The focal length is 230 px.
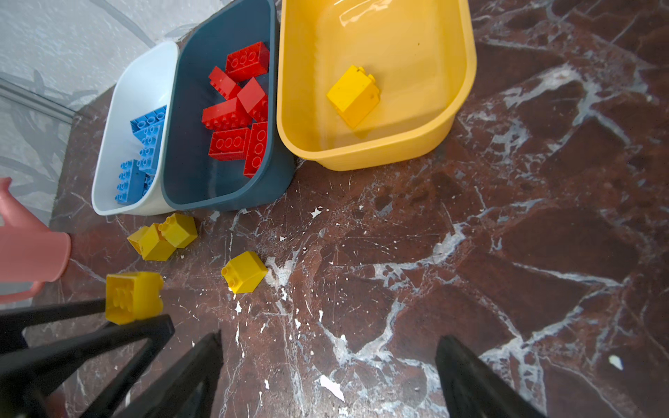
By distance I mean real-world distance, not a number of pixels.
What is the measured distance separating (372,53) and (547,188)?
213mm

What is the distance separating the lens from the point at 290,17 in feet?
0.848

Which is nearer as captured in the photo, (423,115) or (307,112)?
(423,115)

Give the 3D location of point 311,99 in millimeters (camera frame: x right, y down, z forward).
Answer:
(-18, -122, 276)

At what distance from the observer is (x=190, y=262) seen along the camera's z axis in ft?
1.086

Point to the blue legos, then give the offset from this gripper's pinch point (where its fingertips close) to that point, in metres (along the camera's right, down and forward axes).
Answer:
(147, 142), offset (-0.264, -0.145, 0.252)

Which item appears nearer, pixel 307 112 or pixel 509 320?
pixel 509 320

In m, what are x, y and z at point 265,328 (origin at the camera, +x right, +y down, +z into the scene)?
(-0.067, 0.122, 0.260)

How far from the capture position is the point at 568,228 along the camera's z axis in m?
0.173

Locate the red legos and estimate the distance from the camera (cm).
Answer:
(234,115), 30.9 cm

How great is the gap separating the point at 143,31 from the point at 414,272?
2.175 feet

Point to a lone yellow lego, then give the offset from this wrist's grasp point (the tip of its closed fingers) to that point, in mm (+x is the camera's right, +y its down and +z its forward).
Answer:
[244, 272], offset (-90, 12, 162)

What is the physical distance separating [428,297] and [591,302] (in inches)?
4.07

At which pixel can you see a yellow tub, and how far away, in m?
(417, 65), 0.246 m

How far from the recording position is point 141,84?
0.410 m

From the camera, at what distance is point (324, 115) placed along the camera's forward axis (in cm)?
27.9

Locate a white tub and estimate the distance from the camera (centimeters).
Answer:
[144,75], 40.3 centimeters

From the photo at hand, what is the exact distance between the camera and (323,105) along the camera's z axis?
0.282 meters

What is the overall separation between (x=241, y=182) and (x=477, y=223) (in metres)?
0.272

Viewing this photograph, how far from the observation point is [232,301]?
0.286 metres

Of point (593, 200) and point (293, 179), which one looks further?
point (293, 179)

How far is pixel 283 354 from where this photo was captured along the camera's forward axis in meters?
0.245

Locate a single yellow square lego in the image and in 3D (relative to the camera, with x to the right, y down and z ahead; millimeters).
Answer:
(352, 94), at (26, -107, 233)
